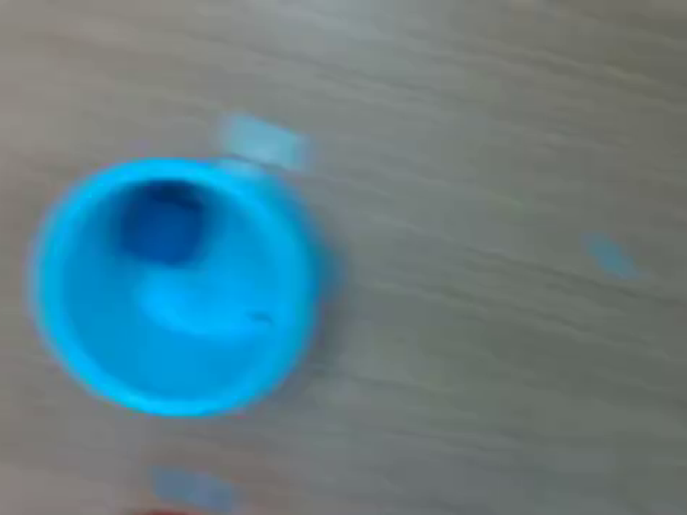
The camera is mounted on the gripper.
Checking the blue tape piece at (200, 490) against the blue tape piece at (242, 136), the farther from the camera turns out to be the blue tape piece at (200, 490).
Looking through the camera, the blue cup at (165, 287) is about 40.2 centimeters away.
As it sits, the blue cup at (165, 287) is 7.4 centimeters tall.
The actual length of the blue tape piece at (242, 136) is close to 3.7 centimeters.
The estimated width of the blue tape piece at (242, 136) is 1.8 centimeters.
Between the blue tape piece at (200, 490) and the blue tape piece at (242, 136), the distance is 17.9 centimeters.
